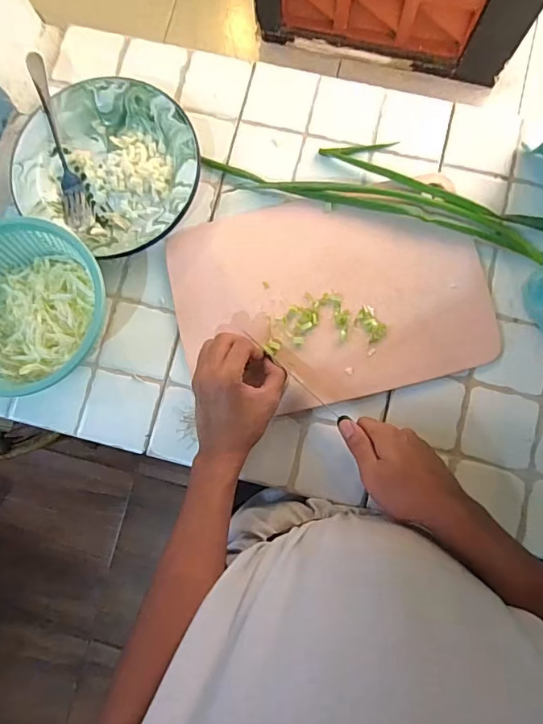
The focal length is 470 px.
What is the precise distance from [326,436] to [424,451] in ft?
0.389

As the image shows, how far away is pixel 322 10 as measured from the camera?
1.433 metres

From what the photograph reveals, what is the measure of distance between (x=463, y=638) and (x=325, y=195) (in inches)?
17.94

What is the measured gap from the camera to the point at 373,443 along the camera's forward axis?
457mm

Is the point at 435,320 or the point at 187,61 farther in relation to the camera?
the point at 187,61

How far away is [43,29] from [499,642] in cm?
81.9

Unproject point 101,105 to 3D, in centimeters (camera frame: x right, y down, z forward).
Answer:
(-20.2, -30.6, 56.6)

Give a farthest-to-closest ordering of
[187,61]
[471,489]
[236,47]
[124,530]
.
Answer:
[236,47] → [124,530] → [187,61] → [471,489]

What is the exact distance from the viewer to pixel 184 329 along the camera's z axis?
0.544 metres

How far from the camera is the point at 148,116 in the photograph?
1.846 feet

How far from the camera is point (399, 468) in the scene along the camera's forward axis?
1.403 ft

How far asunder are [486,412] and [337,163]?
33.6 cm

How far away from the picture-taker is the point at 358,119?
1.891 ft

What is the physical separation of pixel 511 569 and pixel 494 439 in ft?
0.616

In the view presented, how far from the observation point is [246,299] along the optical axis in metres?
0.542

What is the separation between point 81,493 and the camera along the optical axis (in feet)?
4.769

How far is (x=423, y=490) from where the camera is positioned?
414mm

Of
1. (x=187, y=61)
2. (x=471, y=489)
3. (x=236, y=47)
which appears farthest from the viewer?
(x=236, y=47)

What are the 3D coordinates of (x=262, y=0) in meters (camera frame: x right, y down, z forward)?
(-0.028, -1.080, 1.417)

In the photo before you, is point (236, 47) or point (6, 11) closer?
point (6, 11)

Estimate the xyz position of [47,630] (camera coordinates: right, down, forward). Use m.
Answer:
(-0.682, 0.818, 1.447)

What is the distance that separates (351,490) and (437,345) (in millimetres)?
188
